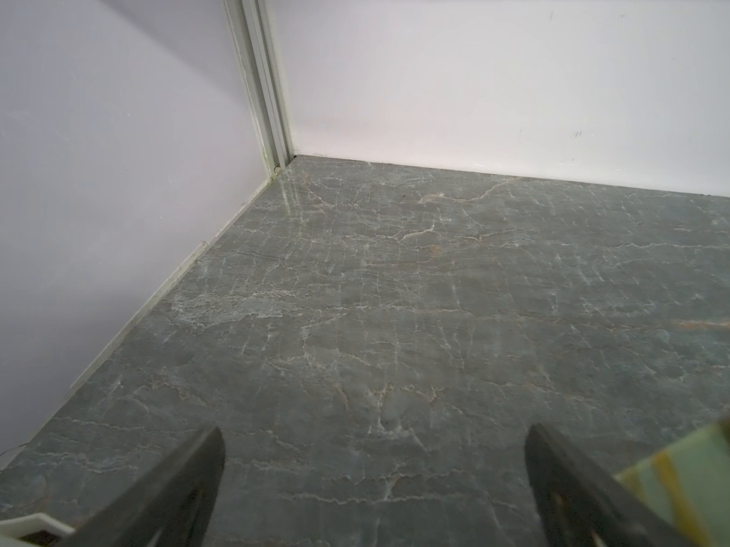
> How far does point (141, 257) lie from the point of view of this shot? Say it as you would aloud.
thirty centimetres
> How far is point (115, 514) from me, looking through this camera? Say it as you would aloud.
six centimetres
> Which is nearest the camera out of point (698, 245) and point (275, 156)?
point (698, 245)
